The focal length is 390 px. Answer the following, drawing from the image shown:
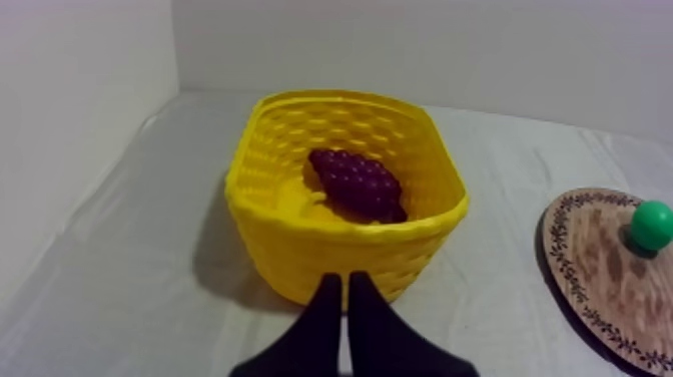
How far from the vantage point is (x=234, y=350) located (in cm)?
28.8

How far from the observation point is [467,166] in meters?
0.513

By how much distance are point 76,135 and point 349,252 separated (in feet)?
1.280

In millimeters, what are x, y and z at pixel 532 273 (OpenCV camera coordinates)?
(204, 84, 360)

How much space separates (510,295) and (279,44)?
548mm

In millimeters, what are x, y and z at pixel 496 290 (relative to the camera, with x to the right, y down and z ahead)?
(156, 96, 347)

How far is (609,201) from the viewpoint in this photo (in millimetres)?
446

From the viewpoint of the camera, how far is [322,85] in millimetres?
691

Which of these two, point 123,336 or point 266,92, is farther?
point 266,92

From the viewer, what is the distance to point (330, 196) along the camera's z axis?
1.419ft

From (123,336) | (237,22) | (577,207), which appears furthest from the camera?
(237,22)

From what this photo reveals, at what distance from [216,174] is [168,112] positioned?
0.247 meters

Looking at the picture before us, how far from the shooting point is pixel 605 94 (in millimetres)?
625

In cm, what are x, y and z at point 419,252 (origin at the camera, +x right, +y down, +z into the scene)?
(6.1, 4.4, 27.9)

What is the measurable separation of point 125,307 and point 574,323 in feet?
1.400

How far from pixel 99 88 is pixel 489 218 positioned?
1.757ft

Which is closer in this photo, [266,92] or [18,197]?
[18,197]

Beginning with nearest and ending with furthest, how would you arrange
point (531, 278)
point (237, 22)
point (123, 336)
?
point (123, 336) < point (531, 278) < point (237, 22)

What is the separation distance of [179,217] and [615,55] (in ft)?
2.617

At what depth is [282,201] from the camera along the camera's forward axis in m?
0.442

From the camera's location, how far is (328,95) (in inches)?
17.32

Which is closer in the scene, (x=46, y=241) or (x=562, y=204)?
(x=46, y=241)

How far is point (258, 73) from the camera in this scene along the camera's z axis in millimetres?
687
